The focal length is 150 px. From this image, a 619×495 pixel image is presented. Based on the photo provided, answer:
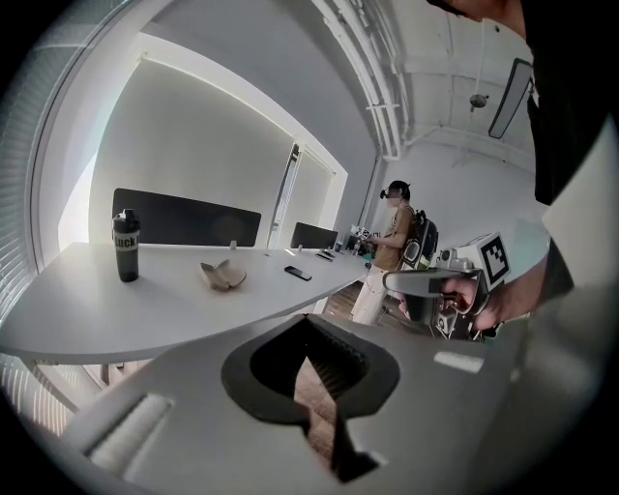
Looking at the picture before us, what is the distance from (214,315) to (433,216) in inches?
133.36

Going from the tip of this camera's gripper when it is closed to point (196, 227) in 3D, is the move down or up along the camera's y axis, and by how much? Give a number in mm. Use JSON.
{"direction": "up", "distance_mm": 145}

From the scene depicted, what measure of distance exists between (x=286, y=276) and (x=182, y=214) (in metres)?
0.601

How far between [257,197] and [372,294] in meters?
1.282

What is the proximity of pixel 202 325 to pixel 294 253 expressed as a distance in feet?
3.036

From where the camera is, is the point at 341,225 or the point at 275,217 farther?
the point at 341,225

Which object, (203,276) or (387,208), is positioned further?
(387,208)

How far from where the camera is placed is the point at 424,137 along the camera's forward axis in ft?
7.267

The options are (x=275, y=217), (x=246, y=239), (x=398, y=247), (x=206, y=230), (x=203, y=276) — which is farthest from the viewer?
(x=275, y=217)

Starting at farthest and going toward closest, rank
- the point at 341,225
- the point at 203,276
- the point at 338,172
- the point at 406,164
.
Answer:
1. the point at 406,164
2. the point at 341,225
3. the point at 338,172
4. the point at 203,276

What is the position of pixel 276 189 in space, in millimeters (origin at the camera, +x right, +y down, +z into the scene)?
(-283, -492, 1206)

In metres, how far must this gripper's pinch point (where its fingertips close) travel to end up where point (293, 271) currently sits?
0.681

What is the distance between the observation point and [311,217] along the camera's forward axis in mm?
1818

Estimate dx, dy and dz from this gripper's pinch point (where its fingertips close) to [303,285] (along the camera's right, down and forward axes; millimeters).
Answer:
(-33, 135, 555)

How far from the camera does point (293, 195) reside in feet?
4.673

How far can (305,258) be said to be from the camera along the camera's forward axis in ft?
3.709

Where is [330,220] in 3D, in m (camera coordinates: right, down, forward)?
(0.289, -0.329, 1.920)

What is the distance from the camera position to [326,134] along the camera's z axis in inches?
49.42

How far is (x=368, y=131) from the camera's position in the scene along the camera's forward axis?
2002mm

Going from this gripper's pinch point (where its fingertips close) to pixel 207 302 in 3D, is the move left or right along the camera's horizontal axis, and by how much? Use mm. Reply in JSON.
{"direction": "left", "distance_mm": 300}

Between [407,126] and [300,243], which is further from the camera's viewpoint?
[407,126]

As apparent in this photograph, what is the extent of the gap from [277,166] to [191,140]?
68.2 cm

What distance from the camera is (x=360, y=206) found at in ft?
8.456

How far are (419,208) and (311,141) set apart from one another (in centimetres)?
250.6

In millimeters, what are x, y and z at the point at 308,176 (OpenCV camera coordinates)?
(-7, -753, 1501)

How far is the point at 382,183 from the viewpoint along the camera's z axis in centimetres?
287.3

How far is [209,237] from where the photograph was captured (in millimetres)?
711
